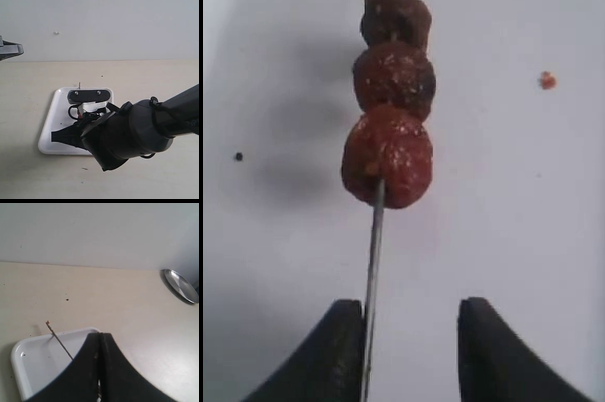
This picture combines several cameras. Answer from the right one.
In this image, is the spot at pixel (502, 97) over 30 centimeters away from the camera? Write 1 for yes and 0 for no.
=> 0
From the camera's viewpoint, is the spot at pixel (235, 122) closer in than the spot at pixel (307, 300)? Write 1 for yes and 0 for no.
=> 0
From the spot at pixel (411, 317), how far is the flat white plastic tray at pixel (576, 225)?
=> 6.0 centimeters.
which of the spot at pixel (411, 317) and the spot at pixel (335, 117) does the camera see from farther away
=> The spot at pixel (335, 117).
